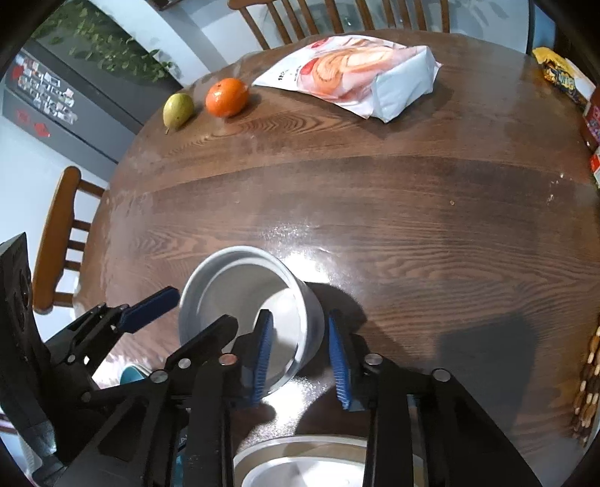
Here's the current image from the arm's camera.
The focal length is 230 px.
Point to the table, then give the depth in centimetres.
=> (375, 195), 17 cm
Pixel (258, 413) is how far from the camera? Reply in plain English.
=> The depth is 15 cm.
